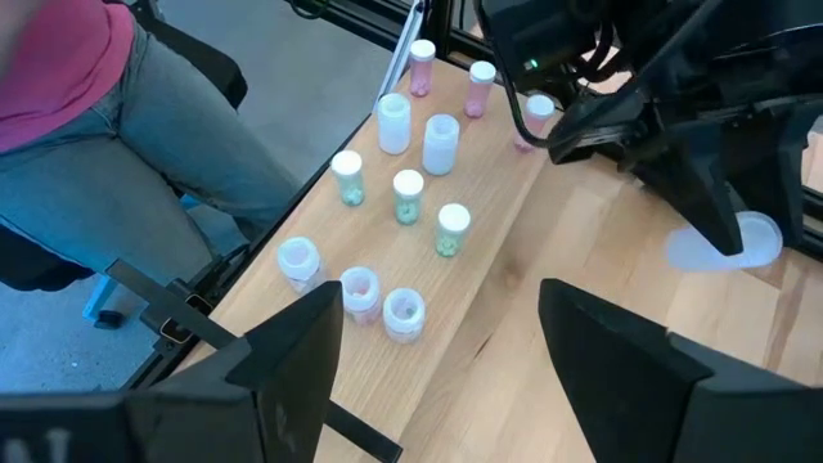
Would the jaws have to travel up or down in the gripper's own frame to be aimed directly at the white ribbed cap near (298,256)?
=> down
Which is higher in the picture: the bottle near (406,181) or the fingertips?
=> the bottle near (406,181)
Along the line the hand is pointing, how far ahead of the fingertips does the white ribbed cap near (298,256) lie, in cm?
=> 22.0
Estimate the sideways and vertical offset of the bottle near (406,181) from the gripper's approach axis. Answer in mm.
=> 19 to the left, 33 down
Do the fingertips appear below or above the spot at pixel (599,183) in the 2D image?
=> below
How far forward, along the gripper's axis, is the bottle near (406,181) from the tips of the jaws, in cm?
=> 26.4
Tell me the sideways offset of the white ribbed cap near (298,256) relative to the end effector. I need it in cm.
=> 10.9 to the left
